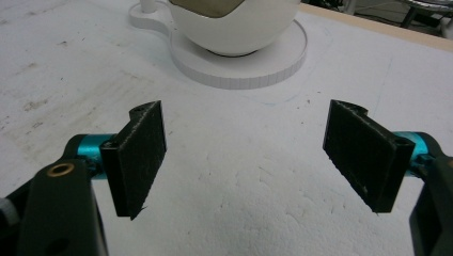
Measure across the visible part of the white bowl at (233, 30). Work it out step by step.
Physical size ≈ 10.5 cm
Opposite edges: (178, 28), (285, 28)
Size in pixels = 285 − 178 = 107 px
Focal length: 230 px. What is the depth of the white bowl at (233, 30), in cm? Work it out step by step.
Depth = focal length × physical size / size in pixels = 230 × 10.5 / 107 = 22.6 cm
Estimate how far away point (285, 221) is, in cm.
15.7
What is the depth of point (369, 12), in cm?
165.6
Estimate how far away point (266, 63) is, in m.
0.247
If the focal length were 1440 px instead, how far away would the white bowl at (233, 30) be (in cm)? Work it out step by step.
Depth = focal length × physical size / size in pixels = 1440 × 10.5 / 107 = 141.3 cm
